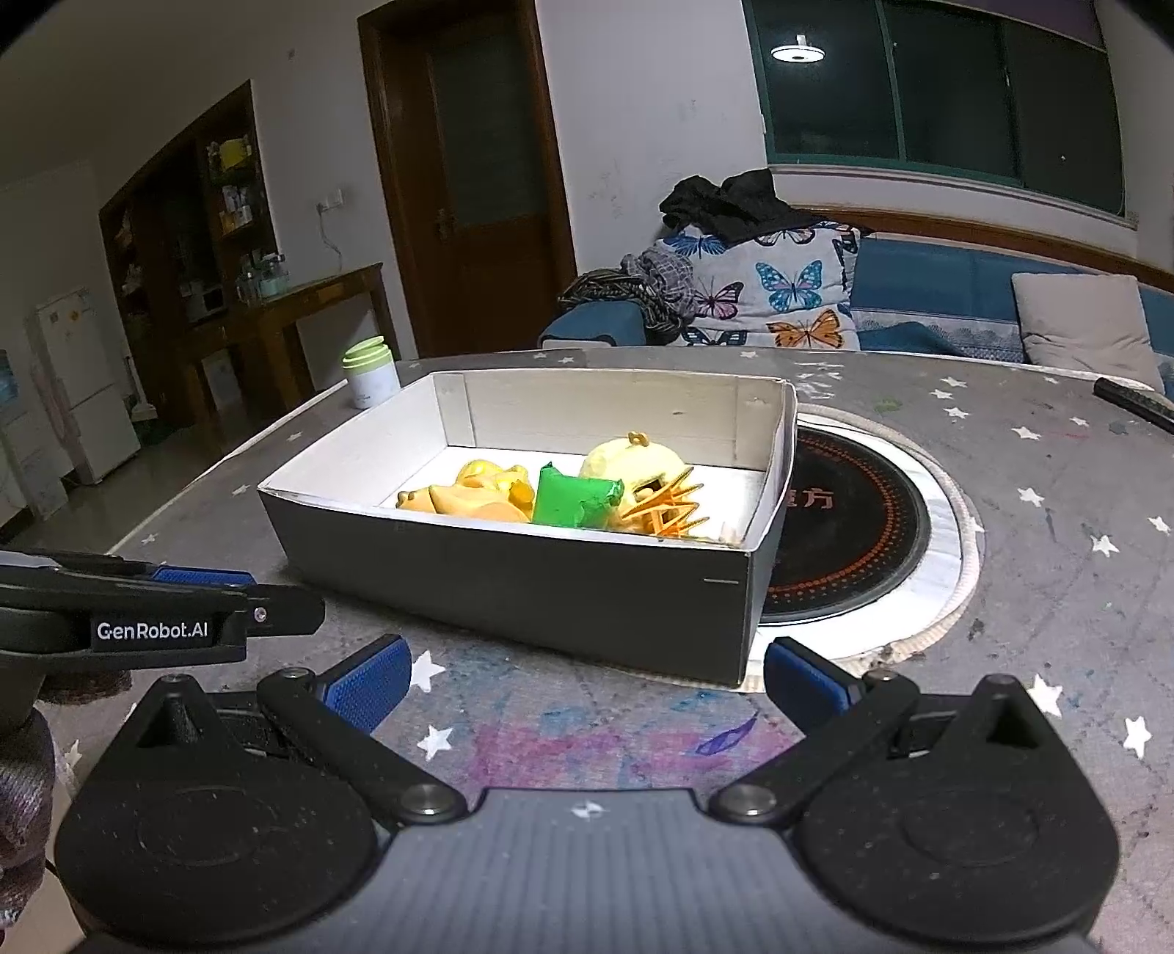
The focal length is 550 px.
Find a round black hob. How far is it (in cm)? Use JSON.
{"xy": [851, 529], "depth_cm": 30.1}
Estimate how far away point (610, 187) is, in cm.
183.6
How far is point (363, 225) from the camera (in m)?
2.18
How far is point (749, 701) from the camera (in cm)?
20.8
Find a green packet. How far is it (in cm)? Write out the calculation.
Position in the image: (573, 500)
Endpoints: (536, 492), (617, 507)
Apparent size = sqrt((617 - 536)^2 + (507 - 492)^2) = 82 px
Actual size ≈ 4.1 cm
Distance from the camera = focal length * actual size / apparent size = 550 * 4.1 / 82 = 27.5 cm
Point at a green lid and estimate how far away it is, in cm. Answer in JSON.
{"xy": [367, 352], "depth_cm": 58.9}
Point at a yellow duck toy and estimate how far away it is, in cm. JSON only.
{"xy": [469, 495], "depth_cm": 26.5}
